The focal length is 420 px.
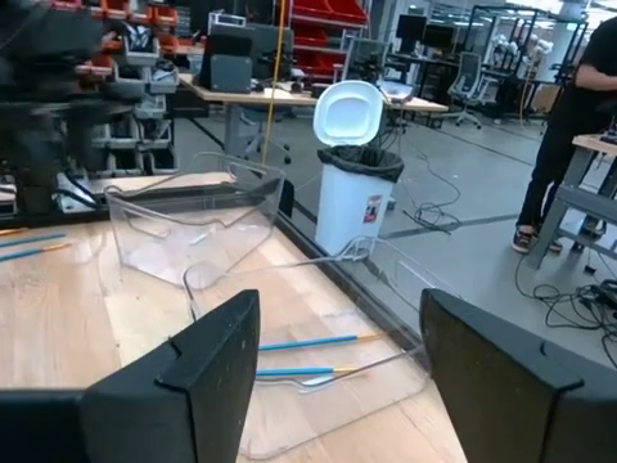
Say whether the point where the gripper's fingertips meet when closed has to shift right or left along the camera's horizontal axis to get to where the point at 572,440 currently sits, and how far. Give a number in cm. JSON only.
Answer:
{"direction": "right", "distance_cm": 2.7}

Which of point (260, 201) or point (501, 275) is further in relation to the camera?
point (501, 275)

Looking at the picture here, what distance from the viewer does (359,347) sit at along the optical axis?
1.626ft

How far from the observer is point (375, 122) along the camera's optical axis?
7.871ft

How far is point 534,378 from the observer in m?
0.063

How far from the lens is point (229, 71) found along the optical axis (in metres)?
2.281

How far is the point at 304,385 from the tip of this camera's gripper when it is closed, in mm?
354

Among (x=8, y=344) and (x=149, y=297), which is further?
(x=149, y=297)

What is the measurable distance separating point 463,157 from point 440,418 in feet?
15.912

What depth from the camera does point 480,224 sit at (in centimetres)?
316.7

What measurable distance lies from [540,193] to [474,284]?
0.806 metres

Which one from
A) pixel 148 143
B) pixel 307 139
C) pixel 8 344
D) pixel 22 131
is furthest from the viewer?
pixel 307 139

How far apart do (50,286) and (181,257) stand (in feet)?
0.541

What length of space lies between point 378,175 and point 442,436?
183.7 centimetres

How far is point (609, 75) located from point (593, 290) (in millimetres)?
1177

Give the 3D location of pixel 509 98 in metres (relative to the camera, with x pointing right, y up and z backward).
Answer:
(2.819, 1.866, -5.869)

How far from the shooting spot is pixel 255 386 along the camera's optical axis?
42.3cm

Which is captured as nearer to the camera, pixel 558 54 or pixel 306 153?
pixel 306 153

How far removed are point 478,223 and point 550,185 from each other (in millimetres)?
620

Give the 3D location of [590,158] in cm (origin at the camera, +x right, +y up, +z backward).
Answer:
(158.3, 40.8, -235.1)

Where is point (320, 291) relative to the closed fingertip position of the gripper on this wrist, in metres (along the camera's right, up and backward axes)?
(0.009, -0.066, -0.482)

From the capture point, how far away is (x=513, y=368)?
68mm

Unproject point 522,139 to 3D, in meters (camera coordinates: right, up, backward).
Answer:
(2.908, 1.250, -5.696)

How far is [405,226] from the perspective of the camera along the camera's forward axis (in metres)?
2.922

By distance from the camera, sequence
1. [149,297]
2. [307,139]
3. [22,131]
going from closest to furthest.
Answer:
[22,131] < [149,297] < [307,139]

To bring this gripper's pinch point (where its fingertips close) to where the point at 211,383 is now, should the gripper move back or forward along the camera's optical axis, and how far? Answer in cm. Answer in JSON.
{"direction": "back", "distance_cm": 4.3}

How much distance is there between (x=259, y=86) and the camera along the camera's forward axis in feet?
8.276
